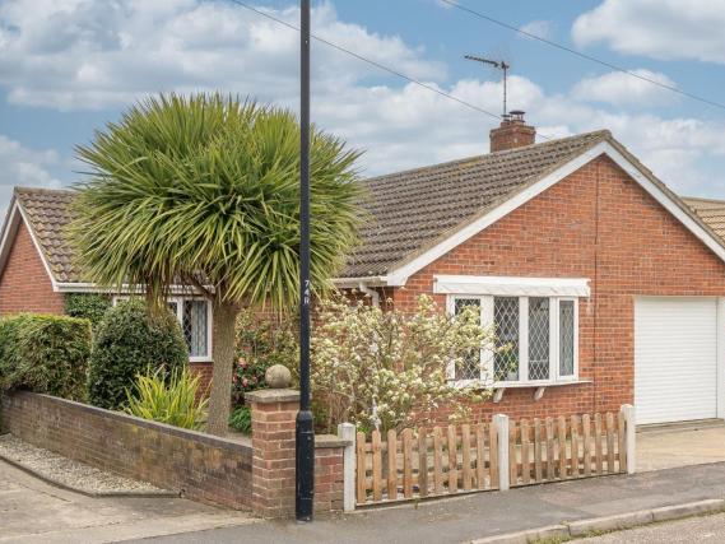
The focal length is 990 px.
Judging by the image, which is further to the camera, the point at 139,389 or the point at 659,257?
the point at 659,257

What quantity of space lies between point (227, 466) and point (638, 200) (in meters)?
9.59

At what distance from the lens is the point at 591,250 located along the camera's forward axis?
16.3m

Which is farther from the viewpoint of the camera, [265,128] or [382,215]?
[382,215]

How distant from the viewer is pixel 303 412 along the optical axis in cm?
970

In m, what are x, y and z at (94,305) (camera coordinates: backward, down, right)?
(-17.49, 0.58, -4.68)

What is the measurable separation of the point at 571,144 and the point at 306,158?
780 cm

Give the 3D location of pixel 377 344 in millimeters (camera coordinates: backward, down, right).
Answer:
(-11717, 855, 180)

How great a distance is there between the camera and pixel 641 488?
448 inches

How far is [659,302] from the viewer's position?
1739cm

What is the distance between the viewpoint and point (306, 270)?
32.2 ft

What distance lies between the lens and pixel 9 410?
54.4 feet

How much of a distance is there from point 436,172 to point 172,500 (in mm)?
10196

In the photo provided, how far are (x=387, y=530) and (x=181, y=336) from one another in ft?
24.3

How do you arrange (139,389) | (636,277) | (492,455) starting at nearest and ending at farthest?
(492,455) < (139,389) < (636,277)

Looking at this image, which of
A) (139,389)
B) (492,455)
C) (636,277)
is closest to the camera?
(492,455)

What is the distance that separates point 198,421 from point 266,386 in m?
2.25

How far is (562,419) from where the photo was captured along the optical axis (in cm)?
1144

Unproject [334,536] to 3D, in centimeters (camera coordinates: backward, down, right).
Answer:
(-909, 242, -26)

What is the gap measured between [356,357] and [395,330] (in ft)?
1.91

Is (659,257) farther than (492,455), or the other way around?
(659,257)

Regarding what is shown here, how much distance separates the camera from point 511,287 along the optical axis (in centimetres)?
1507

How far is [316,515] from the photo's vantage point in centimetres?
980
